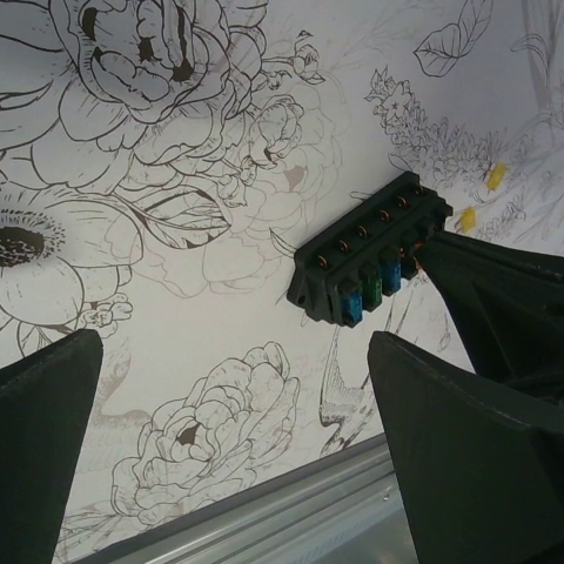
Determine the axial distance between the fingertips and the black oblong plastic fuse box seen at [354, 263].
about 8.0 centimetres
Moving forward 10 centimetres along where it's aimed, does the hand stay short of the flower-printed table cover seen at [116, 167]?
no
how far left or right do the fingers have to go to be in line with the flower-printed table cover seen at [116, 167]
3.8 centimetres left
With a tolerance of 3.9 centimetres, is the gripper pointed at the black oblong plastic fuse box seen at [354, 263]?
no
